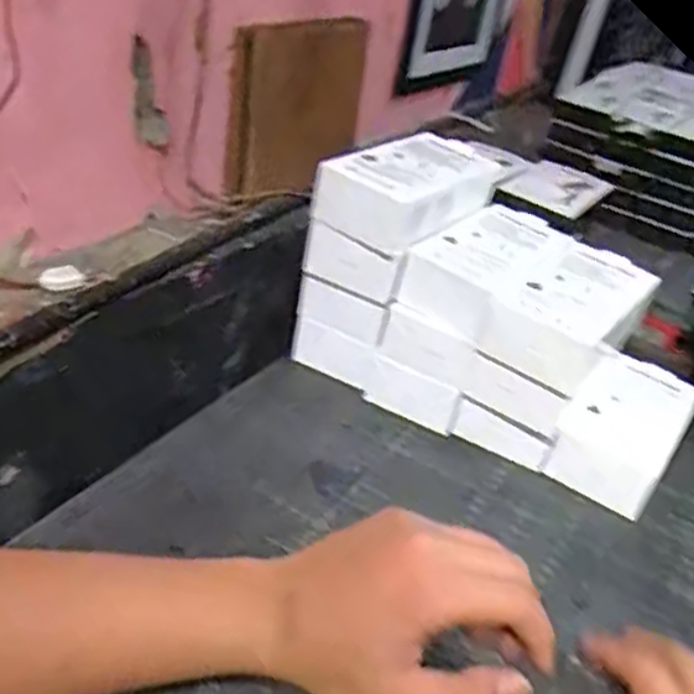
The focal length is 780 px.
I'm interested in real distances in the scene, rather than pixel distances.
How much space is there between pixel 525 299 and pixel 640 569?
184mm

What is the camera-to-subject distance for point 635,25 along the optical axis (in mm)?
1903

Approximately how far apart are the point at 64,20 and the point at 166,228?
316mm

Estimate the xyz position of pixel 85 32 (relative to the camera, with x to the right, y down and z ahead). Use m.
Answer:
(-0.264, -0.318, 0.791)

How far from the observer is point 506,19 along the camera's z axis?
1.763 m

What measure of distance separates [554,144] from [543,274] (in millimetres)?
530

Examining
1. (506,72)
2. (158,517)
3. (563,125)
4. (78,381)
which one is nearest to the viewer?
(158,517)

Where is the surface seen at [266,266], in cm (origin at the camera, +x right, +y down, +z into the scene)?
(-11.4, -11.4, 110.3)

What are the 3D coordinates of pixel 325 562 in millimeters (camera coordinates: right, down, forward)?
(-10, 102, 368)

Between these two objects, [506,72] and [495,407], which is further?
[506,72]

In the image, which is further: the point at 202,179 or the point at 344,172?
the point at 202,179

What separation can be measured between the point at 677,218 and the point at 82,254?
0.718m

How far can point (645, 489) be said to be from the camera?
1.724 ft

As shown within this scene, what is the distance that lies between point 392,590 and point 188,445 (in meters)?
0.203

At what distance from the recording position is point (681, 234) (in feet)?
3.126

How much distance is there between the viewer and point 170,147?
0.998 metres

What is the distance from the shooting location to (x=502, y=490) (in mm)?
530

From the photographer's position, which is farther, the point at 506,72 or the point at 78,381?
the point at 506,72

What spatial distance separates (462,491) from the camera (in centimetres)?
52.1

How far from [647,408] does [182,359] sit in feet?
2.093

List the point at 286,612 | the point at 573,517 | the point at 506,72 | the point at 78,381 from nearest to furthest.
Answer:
1. the point at 286,612
2. the point at 573,517
3. the point at 78,381
4. the point at 506,72

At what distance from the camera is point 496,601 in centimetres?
34.7

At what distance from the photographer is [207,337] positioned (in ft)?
3.454
